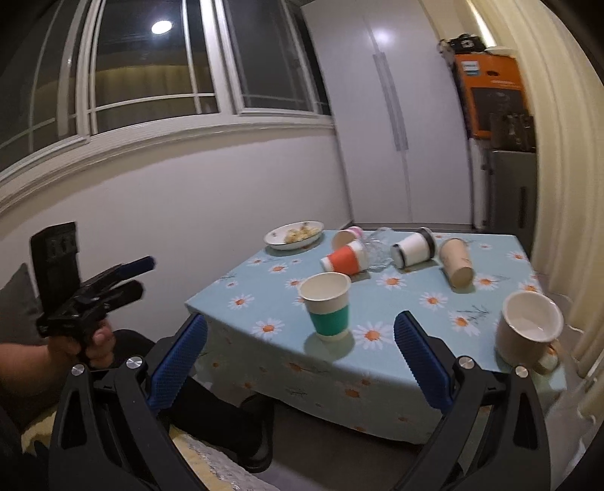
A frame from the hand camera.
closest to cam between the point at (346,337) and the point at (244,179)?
point at (346,337)
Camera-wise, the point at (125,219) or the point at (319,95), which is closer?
point at (125,219)
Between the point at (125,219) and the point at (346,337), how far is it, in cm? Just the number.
75.3
